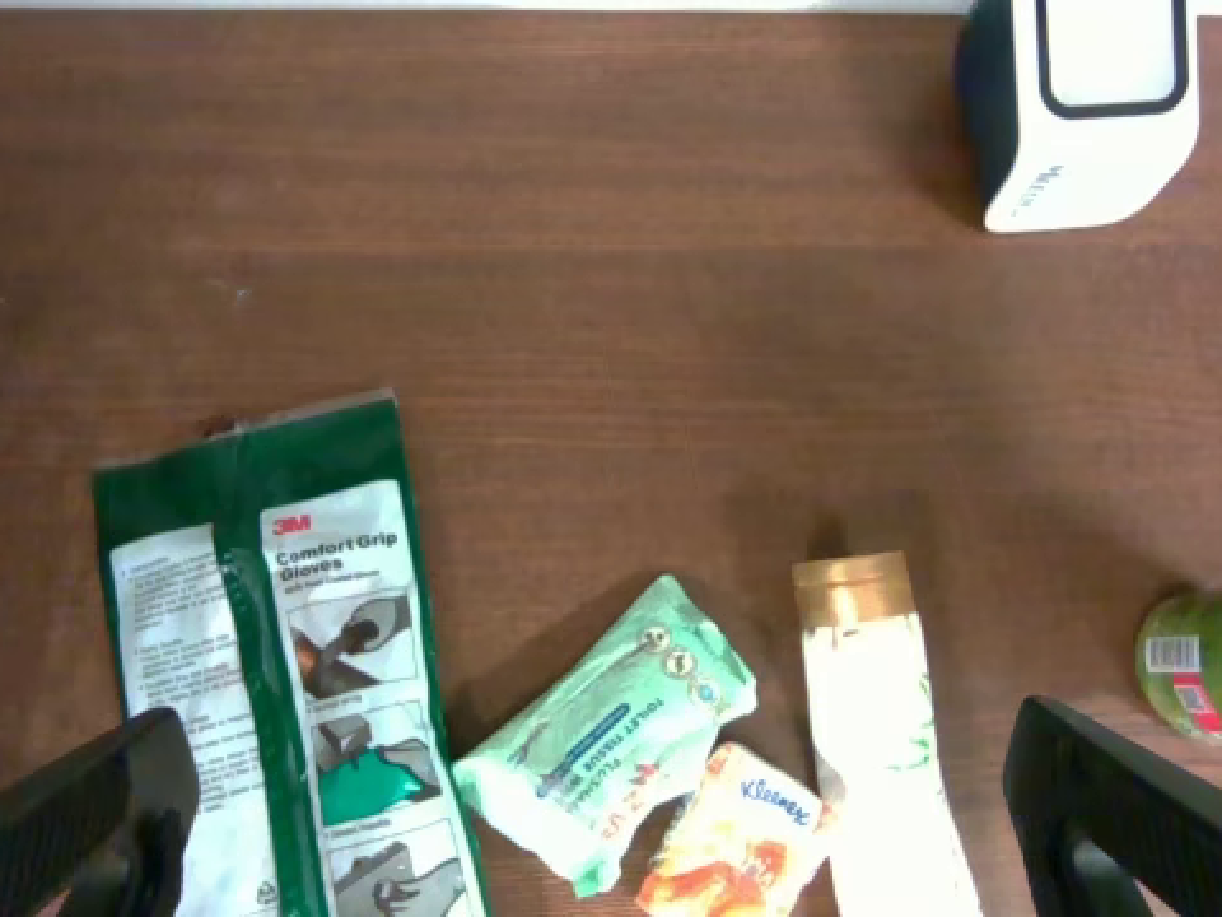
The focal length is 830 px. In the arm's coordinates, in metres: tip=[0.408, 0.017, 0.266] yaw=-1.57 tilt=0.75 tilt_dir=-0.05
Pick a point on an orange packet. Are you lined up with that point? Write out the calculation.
Orange packet: pixel (747, 839)
Going straight down, the gripper lands at: (574, 720)
Offset right in the image: about 0.068 m
Offset up in the image: about -0.045 m
Image right, in the arm's axes = (cos(yaw), sin(yaw)) = (cos(-1.57), sin(-1.57)) = (0.001, -1.000)
Image up, in the arm's axes = (-sin(yaw), cos(yaw)) = (1.000, 0.001)
Move = offset right * image right + offset up * image up = 0.068 * (0.001, -1.000) + (-0.045) * (1.000, 0.001) = (-0.045, -0.068) m
New position = tip + move = (0.408, 0.017) + (-0.045, -0.068) = (0.363, -0.051) m
Distance to move = sqrt((-0.045)^2 + (-0.068)^2) = 0.082 m
Lined up (within 0.02 m)? 0.082 >= 0.02, so no
